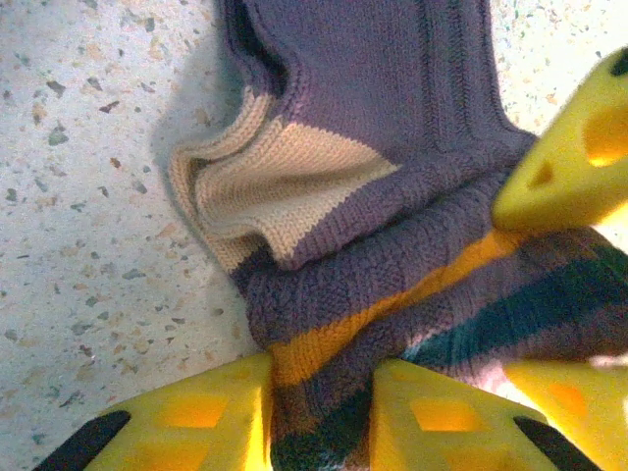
Where along the depth axis is the point at <373, 198>, counting from the camera? No need to be exact.

8 cm

From the camera, how far is the point at <26, 24>? No need to be exact.

8 cm

Find the real distance, not the image one, between the point at <373, 198> and the point at <317, 280>. No need to be exact.

2 cm

For this image, determine the depth of the point at <318, 116>. No need to be exact.

7 cm

How far apart are the point at <557, 368> and the point at <26, 24> in real space, point to point? No need to be exact.

13 cm

Give an estimate of the distance between the point at <318, 116> and the point at <207, 61>. No need to be exact.

4 cm

